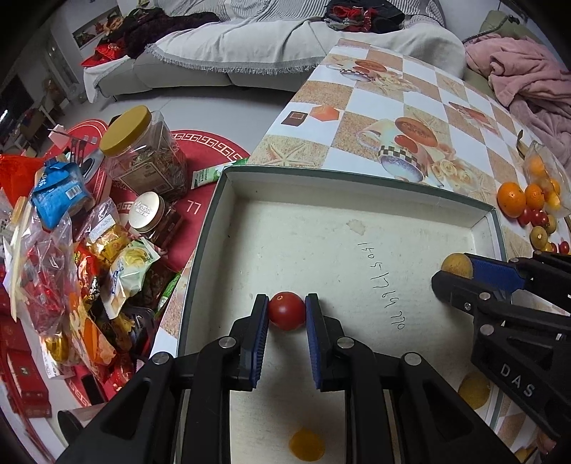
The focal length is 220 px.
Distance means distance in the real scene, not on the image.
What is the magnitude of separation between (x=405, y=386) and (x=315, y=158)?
171 millimetres

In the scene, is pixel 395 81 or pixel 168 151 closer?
pixel 395 81

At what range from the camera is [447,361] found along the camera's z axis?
0.352ft

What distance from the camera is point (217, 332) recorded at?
0.124m

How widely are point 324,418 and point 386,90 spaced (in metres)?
0.349

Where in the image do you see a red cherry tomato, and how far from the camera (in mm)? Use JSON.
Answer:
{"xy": [286, 309], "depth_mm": 107}

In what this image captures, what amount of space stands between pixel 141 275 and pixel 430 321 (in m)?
0.329

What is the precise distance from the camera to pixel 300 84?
0.753 meters

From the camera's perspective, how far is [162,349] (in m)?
0.126

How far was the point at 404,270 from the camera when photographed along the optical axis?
0.438 feet

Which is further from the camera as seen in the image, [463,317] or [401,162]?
[401,162]

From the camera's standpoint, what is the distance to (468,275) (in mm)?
106

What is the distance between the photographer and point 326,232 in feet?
0.479

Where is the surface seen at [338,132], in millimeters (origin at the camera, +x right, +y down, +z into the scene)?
(48, -105, 186)

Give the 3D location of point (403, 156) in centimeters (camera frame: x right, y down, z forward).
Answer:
(10.9, -8.2, 17.5)

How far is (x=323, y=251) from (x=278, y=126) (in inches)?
5.34

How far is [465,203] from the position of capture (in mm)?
122

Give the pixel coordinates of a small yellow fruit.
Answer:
[306,444]

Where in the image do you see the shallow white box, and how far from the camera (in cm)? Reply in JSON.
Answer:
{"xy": [357, 186], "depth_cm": 13.2}
